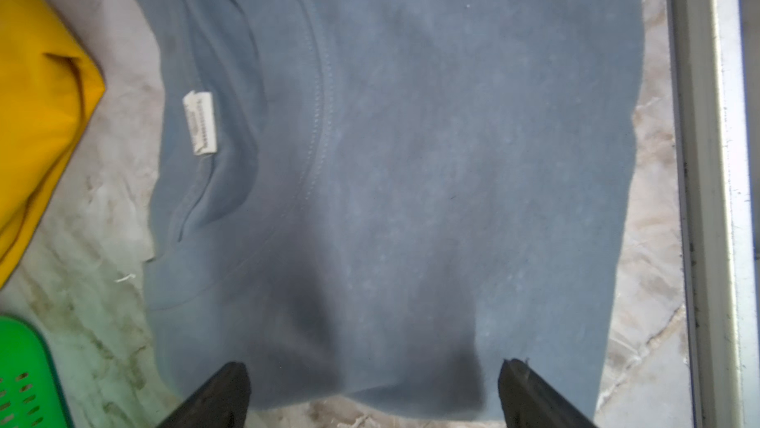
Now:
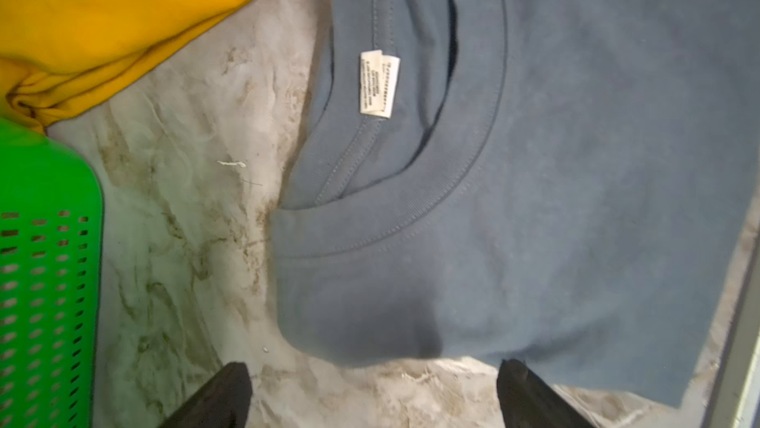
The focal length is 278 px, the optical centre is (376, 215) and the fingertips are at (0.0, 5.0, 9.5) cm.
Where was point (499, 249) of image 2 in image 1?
[336, 282]
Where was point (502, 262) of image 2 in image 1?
[343, 296]
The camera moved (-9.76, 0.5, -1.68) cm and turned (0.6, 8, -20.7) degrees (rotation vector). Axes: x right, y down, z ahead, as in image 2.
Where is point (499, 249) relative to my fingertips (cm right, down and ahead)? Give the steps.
In image 1: (336, 282)
Lens distortion: small
Corrected for the turn = (336, 282) rotated by (-0.6, -8, 20.7) degrees = (273, 261)
Shift in x = 273 - 499 = -226 px
Pixels from centre = 273 - 376 = -103 px
Depth = (focal length · move right - pixels from centre · move ahead) / shift = (278 · (-9.76) - (-103) · (-1.68)) / (-226) = (-2713.28 - 173.04) / (-226) = -2886.32 / (-226) = 12.8 cm
Right of the camera = (x - centre x) · depth / focal length = (499 - 376) · 12.8 / 278 = 5.7 cm
Down from the camera = (y - centre y) · depth / focal length = (249 - 215) · 12.8 / 278 = 1.6 cm
Offset = (right, down, depth) - fingertips = (5.7, 1.6, 12.8) - (0.0, 5.0, 9.5) = (5.7, -3.4, 3.3) cm
Would closing now pinch that exact spot? no
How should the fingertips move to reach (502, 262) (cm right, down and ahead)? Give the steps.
In image 1: (343, 296)
Lens distortion: small
Corrected for the turn = (343, 296) rotated by (-0.6, -8, 20.7) degrees = (275, 277)
Shift in x = 275 - 502 = -227 px
Pixels from centre = 275 - 376 = -101 px
Depth = (focal length · move right - pixels from centre · move ahead) / shift = (278 · (-9.76) - (-101) · (-1.68)) / (-227) = (-2713.28 - 169.68) / (-227) = -2882.96 / (-227) = 12.7 cm
Right of the camera ≈ 5.8 cm
Down from the camera ≈ 2.0 cm
Offset = (right, down, depth) - fingertips = (5.8, 2.0, 12.7) - (0.0, 5.0, 9.5) = (5.8, -3.0, 3.2) cm
Would closing now pinch that exact spot? no
